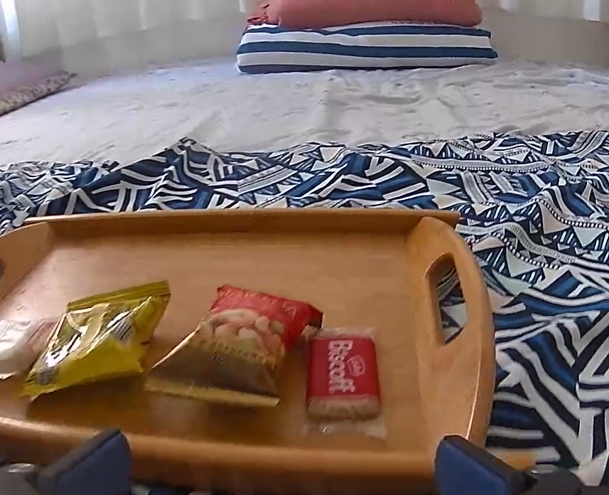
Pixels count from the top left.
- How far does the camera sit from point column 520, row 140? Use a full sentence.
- Along the camera's viewing axis, point column 520, row 140 is 62.8 cm out.
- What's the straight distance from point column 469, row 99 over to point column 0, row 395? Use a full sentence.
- In the real scene, point column 469, row 99 and point column 0, row 395 are separated by 84.2 cm, point to point.
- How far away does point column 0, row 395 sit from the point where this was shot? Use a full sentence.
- Point column 0, row 395 lies at roughly 25.8 cm from the camera.
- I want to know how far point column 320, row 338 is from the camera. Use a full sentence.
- The range from the camera to point column 320, row 338 is 27.9 cm.
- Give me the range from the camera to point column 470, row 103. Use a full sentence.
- The range from the camera to point column 470, row 103 is 84.8 cm.
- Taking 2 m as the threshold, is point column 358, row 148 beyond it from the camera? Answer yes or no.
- no
